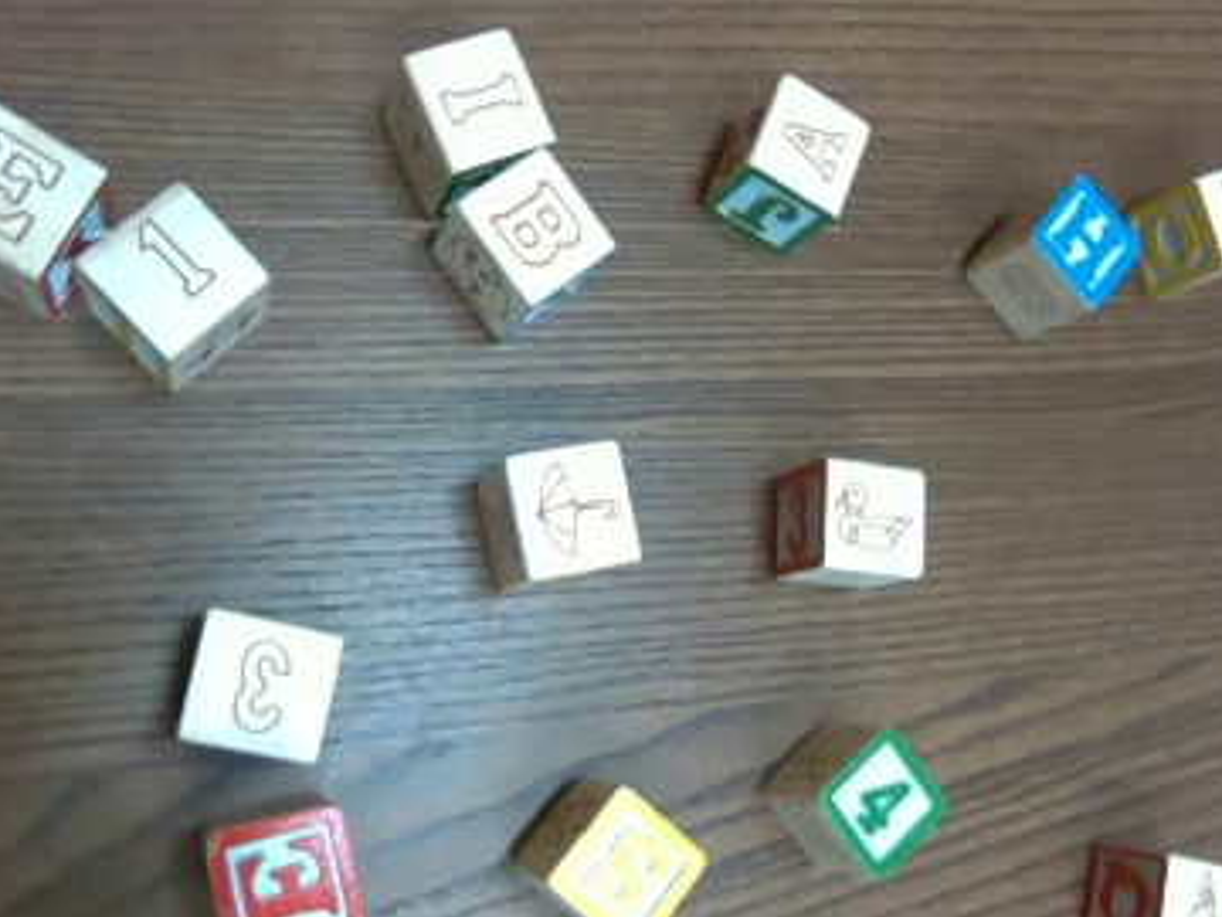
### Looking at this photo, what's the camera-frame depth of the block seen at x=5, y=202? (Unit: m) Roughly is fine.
0.23 m

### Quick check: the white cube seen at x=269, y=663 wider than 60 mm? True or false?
false

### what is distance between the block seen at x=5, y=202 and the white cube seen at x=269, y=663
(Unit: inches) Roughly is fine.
4 in

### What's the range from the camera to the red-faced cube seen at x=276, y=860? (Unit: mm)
239 mm

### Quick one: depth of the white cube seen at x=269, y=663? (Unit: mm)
242 mm

